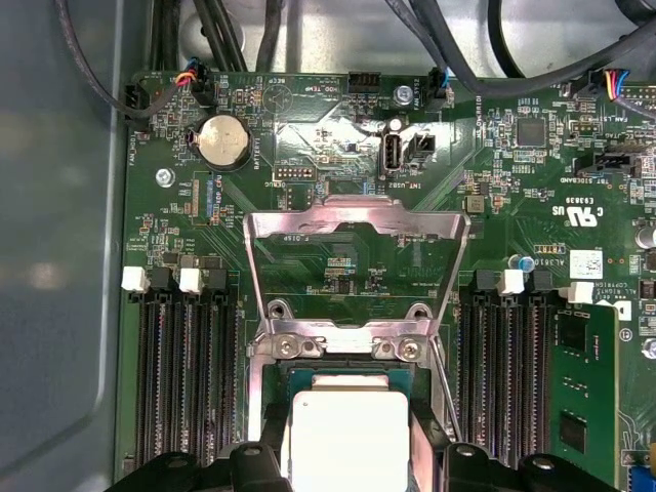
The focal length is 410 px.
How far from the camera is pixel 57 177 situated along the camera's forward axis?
12.6 cm

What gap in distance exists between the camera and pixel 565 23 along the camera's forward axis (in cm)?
17.8

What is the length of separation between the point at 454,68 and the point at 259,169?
8.0 cm

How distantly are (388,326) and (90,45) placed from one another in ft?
0.484

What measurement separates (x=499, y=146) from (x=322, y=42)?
0.089 metres

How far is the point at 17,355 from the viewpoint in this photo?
0.365 feet

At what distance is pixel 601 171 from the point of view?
16.1 cm

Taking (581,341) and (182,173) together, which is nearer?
(581,341)

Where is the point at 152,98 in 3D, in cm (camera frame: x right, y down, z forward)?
(-7.0, -6.1, 16.3)

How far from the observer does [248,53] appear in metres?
0.181

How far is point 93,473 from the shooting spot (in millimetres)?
148

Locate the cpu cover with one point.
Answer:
(354, 210)

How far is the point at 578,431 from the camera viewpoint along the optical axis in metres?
0.138

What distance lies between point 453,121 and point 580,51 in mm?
72

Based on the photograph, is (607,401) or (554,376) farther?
(554,376)

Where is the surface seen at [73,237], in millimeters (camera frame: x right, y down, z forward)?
(-84, -4, 135)

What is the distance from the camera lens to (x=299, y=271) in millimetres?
160
